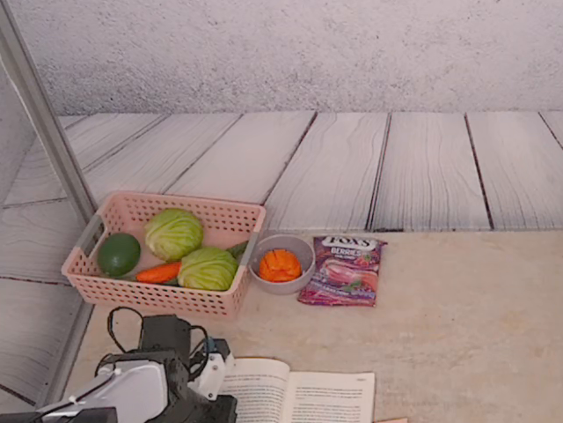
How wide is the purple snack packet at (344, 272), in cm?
12.4
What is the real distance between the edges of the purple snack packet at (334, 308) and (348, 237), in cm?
13.5
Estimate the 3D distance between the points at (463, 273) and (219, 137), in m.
0.481
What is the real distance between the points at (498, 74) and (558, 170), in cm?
22.7
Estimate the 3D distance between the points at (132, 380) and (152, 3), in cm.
58.4
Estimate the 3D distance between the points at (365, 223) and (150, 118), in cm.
42.0
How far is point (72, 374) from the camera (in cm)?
105.0
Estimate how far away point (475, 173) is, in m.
1.168
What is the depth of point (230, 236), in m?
1.212
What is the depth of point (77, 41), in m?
0.984
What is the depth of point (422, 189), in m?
1.192
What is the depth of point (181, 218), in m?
1.164
